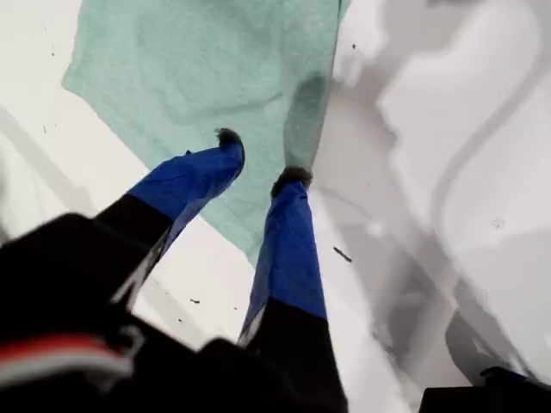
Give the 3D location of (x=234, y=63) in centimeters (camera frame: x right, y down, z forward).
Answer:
(-2.7, -10.0, 29.3)

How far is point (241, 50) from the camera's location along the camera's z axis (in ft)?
0.941

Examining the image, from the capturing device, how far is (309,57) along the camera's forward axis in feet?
0.869

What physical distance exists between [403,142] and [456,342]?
130 mm

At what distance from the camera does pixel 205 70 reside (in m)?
0.307

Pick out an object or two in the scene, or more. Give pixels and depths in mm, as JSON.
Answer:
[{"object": "t-shirt", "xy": [199, 70], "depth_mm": 310}]

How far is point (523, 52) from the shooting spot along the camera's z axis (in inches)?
8.54

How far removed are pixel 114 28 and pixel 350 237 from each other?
0.820 feet

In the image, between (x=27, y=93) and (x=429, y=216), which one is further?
(x=27, y=93)

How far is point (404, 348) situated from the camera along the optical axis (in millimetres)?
287

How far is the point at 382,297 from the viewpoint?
0.939ft

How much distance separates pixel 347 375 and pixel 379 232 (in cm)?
11.4

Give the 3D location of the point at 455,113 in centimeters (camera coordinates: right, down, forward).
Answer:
(10.3, -5.3, 23.9)

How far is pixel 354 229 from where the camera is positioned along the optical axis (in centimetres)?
28.5

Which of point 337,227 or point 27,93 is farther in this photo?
point 27,93

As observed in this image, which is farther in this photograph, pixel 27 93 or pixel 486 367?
pixel 27 93

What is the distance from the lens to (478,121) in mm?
234

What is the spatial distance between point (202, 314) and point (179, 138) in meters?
0.154
